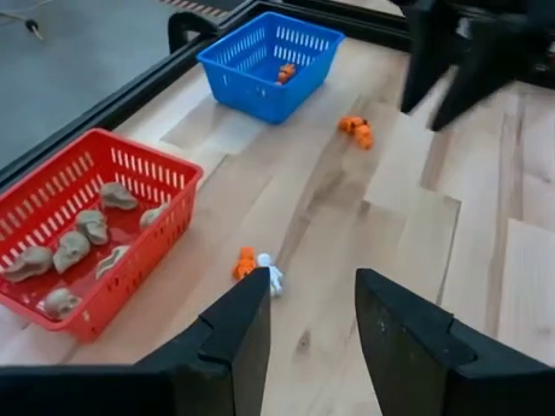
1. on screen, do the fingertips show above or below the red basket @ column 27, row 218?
below
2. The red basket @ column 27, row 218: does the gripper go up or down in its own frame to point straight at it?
down
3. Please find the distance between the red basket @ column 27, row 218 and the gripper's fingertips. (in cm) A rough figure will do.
27
